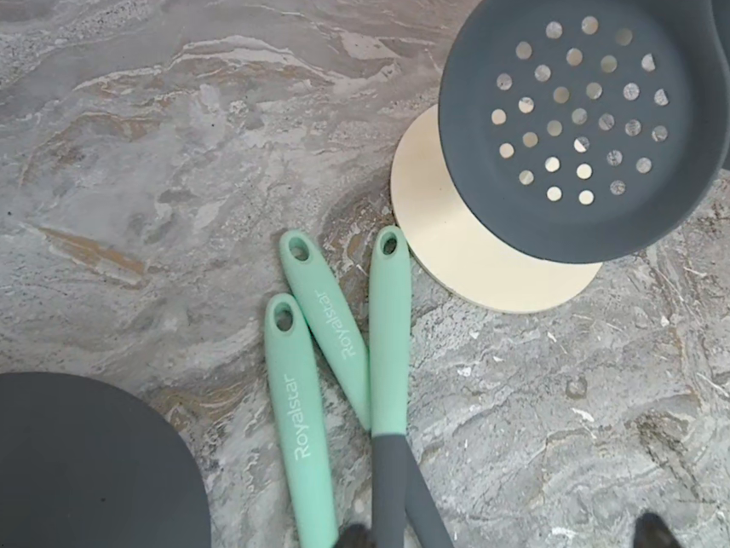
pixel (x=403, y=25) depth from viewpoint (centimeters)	37.4
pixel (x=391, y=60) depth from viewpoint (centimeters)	36.2
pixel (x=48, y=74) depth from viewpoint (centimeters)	33.3
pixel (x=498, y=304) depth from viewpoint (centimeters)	30.7
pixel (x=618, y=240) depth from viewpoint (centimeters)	20.0
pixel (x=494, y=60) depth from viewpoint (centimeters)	19.2
